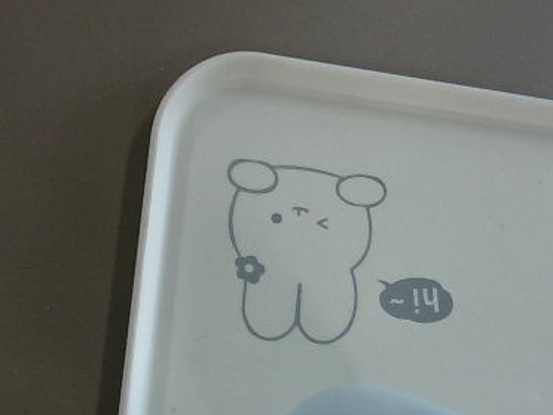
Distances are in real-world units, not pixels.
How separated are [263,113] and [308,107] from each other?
0.02 meters

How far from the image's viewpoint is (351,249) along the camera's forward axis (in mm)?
255

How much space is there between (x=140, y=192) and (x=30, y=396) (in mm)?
77

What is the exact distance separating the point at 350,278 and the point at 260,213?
40 mm

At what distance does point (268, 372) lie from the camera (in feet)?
0.79

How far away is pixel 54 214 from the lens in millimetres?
231

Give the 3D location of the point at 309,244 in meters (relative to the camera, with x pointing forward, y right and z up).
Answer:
(0.251, 0.012, -0.013)

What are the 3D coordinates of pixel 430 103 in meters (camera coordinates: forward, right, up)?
(0.268, 0.058, 0.040)

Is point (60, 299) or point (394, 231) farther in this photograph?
point (394, 231)

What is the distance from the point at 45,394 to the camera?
22.2 centimetres

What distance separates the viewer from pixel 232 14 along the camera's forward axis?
0.844 ft

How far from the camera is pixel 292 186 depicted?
0.25 m

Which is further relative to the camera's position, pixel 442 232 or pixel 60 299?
pixel 442 232

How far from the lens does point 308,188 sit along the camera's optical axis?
254 millimetres

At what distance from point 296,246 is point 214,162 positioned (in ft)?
0.14

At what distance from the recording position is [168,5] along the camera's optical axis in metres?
0.25

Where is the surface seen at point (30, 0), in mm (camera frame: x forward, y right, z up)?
(238, -87, 73)

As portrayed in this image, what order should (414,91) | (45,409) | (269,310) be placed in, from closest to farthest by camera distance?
(45,409) < (269,310) < (414,91)

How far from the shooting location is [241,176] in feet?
0.81

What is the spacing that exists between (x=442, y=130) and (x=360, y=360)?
93 millimetres

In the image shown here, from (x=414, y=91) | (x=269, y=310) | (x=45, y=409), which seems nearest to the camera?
(x=45, y=409)

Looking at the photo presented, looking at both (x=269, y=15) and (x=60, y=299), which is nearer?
(x=60, y=299)

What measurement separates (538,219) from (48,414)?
0.638ft
